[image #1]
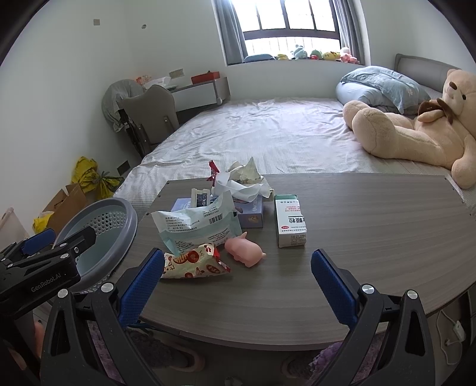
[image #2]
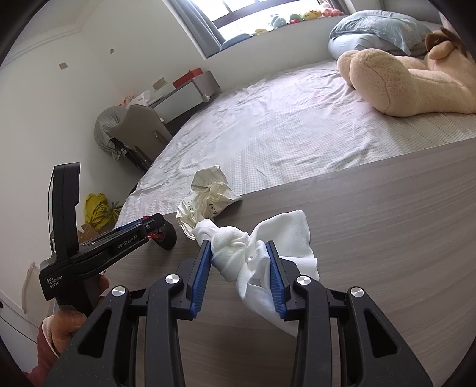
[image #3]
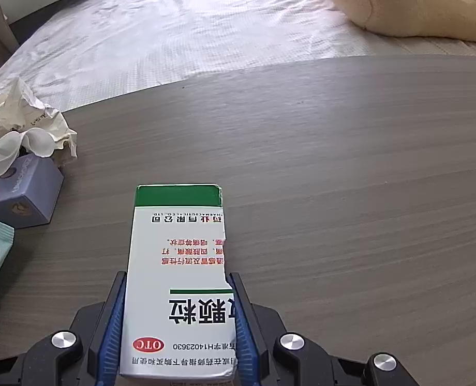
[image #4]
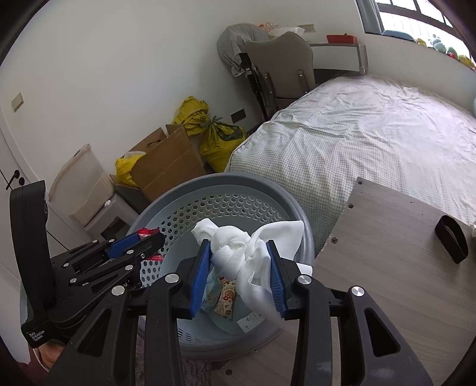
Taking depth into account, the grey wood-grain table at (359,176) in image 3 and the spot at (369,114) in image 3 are 2.4 inches apart.
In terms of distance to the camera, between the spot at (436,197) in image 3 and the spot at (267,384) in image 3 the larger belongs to the spot at (436,197) in image 3.
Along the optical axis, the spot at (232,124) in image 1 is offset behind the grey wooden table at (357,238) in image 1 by 31.4 inches.
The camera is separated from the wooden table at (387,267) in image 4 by 5.4 inches.
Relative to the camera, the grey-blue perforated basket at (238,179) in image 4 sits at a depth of 11.1 inches.
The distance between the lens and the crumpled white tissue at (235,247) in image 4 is 4.6 inches.
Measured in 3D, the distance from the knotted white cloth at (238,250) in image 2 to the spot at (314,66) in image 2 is 57.9 inches.
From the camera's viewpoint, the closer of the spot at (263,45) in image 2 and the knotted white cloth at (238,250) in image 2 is the knotted white cloth at (238,250) in image 2.
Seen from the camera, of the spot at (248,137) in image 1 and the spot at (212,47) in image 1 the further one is the spot at (212,47) in image 1.
